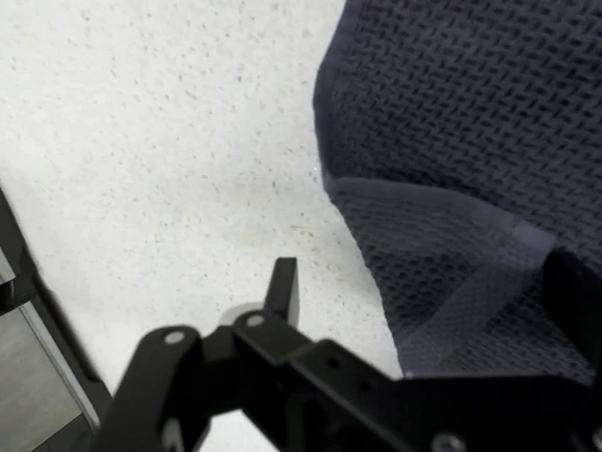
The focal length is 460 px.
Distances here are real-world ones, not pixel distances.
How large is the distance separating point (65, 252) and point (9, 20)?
0.601ft

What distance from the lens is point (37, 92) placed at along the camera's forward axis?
0.974 feet

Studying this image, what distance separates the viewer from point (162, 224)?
0.956 feet

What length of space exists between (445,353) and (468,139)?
87 mm

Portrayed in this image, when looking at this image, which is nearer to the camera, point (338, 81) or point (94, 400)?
point (338, 81)

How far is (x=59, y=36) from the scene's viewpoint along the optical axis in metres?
0.26

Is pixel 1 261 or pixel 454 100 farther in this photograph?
pixel 1 261

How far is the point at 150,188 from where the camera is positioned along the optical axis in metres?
0.28

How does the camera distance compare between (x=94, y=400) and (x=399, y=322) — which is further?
(x=94, y=400)

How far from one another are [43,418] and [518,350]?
0.44 m

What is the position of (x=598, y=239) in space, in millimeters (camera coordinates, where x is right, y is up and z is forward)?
(99, -5, 146)

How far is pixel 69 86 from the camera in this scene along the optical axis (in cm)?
27.5

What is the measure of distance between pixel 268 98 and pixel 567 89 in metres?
0.12

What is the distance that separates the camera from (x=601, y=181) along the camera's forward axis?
0.14 metres

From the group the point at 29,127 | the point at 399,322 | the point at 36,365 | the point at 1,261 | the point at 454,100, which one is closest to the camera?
the point at 454,100

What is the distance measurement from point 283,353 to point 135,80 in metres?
0.19

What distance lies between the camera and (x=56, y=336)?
0.45 metres

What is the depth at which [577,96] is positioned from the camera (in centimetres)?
13.2

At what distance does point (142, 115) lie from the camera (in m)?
0.25

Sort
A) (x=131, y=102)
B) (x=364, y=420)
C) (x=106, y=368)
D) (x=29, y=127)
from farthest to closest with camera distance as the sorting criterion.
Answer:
(x=106, y=368) → (x=29, y=127) → (x=131, y=102) → (x=364, y=420)

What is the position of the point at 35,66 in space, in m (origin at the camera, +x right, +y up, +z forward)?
(-0.157, 0.095, 0.285)

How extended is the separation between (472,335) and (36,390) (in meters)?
0.42

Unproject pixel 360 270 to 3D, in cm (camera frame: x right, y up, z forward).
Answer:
(2.9, -2.1, 21.7)
